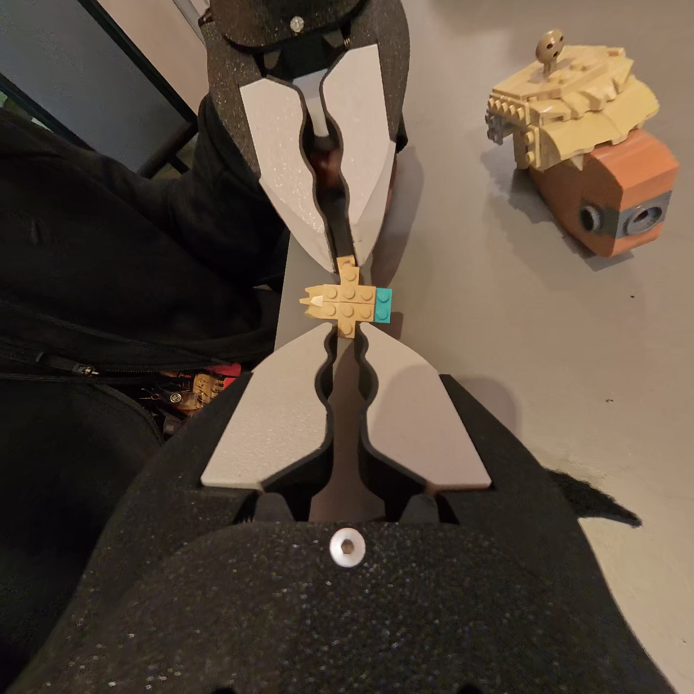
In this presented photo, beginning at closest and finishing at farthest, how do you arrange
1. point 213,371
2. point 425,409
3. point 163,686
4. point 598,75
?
point 163,686 < point 425,409 < point 598,75 < point 213,371

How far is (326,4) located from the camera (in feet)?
0.41

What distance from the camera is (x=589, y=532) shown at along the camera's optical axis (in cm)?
10.9

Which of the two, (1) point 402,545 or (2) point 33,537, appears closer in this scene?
(1) point 402,545

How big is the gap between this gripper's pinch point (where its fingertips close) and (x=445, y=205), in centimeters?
11.4

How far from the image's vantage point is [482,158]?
7.43 inches

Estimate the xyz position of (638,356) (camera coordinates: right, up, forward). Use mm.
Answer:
(120, -4, 120)

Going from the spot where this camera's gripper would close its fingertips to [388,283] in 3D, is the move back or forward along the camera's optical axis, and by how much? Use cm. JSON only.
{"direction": "forward", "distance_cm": 4.3}

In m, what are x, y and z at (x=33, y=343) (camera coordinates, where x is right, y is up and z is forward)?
(-0.221, 0.002, 0.205)

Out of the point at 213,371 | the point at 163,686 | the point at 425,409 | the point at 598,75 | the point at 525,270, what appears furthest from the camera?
the point at 213,371

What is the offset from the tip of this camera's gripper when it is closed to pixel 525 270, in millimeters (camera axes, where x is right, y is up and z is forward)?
(93, 30, 8)

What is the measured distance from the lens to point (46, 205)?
0.23 m

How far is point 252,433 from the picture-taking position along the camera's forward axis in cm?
7.4

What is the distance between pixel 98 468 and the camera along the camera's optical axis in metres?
0.22

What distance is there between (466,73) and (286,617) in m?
0.32

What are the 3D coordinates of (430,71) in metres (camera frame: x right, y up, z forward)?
(0.069, 0.229, 0.242)

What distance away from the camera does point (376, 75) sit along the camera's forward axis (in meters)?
0.13

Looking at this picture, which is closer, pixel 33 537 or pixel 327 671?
pixel 327 671

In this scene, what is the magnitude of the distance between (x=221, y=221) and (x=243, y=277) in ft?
0.29

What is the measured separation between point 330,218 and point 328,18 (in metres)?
0.12

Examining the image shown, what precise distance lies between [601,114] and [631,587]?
170 millimetres

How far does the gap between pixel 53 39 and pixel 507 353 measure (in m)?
0.86

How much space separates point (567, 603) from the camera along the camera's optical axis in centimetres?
4.4

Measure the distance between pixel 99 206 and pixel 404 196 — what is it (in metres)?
0.27

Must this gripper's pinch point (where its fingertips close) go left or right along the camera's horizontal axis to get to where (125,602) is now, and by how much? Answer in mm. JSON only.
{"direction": "left", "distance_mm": 32}

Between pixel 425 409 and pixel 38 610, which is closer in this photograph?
pixel 425 409

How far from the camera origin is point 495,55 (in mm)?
215
